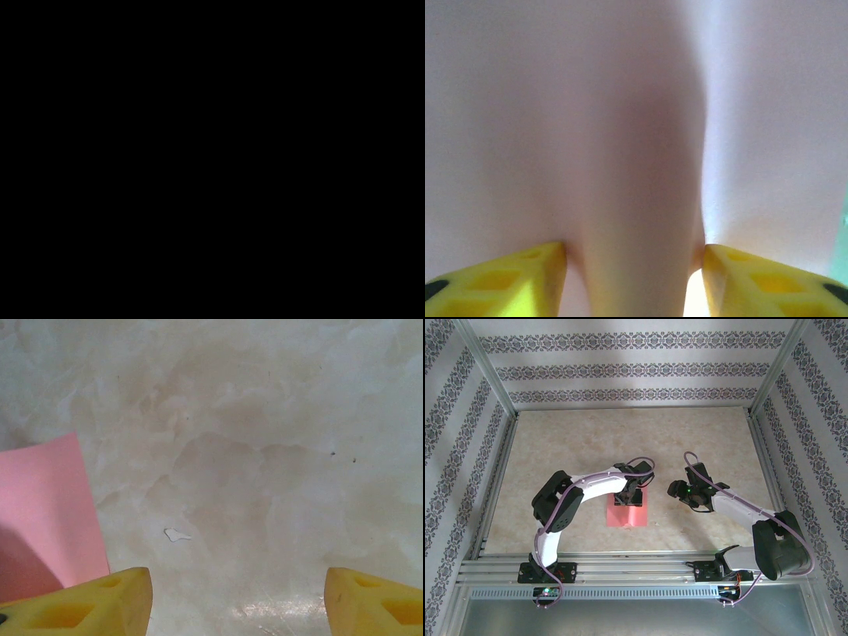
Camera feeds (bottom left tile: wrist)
Identify whether the small white fleck @ column 176, row 535 is left or right of the gripper in the image.
Answer: left
Given the gripper's current pointing direction, how far ahead of the fingertips is the small white fleck @ column 176, row 535? (in cm)
Answer: 5.7 cm
